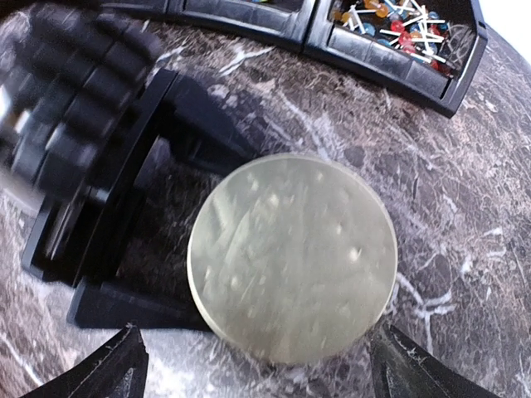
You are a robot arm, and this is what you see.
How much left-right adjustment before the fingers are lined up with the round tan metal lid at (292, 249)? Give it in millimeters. Right 12mm
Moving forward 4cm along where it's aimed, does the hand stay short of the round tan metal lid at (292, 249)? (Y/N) N
